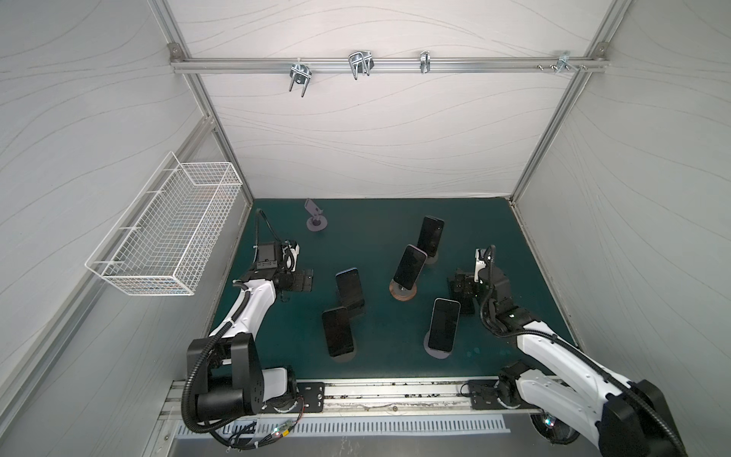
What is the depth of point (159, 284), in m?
0.568
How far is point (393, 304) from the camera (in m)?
0.943
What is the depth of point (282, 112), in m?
0.966
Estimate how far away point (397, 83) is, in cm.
89.2
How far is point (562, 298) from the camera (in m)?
0.991
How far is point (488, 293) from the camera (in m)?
0.634
